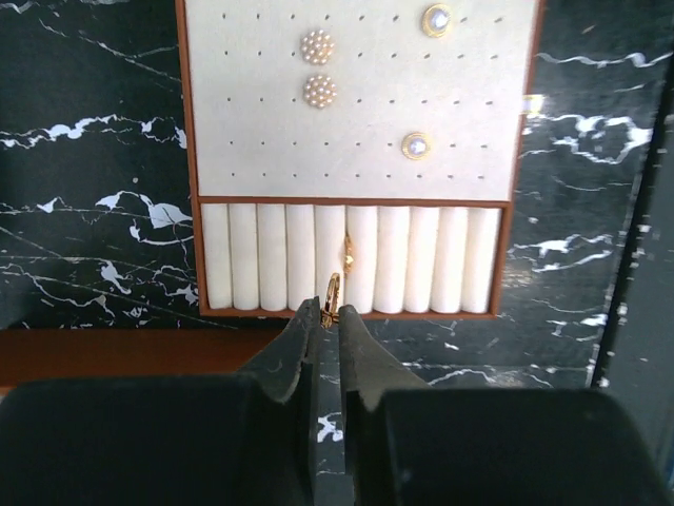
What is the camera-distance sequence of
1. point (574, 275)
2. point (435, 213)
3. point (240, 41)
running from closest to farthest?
point (240, 41) < point (435, 213) < point (574, 275)

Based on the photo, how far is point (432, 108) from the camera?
0.184 meters

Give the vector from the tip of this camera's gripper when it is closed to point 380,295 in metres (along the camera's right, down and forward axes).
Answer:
(0.024, 0.001, 0.065)

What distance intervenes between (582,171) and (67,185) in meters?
0.273

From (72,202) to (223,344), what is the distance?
111 millimetres

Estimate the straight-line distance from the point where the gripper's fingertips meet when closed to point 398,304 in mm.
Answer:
73

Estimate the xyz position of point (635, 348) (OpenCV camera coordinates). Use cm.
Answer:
(18.1, 5.6, 24.7)

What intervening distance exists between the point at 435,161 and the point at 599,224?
0.109 m

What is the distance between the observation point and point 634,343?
0.246m

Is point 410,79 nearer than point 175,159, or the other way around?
point 410,79

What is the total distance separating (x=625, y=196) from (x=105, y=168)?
0.278 m

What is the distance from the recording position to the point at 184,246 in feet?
0.742

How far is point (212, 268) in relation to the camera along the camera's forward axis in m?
0.208

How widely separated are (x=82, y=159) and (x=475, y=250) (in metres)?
0.207

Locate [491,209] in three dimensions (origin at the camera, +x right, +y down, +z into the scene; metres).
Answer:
(0.075, -0.023, 0.200)

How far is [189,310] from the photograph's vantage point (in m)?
0.238

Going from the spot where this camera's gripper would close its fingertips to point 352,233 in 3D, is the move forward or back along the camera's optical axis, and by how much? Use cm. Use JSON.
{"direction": "forward", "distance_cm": 5.5}

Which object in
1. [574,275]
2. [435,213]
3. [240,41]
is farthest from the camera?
[574,275]

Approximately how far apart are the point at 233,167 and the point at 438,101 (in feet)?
0.322

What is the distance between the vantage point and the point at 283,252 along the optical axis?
20.7 centimetres

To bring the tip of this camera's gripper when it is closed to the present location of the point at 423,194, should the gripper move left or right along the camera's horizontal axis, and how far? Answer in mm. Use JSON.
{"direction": "right", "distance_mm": 43}

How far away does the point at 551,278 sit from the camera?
23.5 cm

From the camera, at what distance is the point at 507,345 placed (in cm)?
24.8

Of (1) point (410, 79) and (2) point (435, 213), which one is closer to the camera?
(1) point (410, 79)

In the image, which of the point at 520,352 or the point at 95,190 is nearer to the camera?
the point at 95,190

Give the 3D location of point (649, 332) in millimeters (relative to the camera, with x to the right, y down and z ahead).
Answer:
(187, 45, 244)

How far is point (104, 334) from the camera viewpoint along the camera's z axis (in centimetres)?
23.4
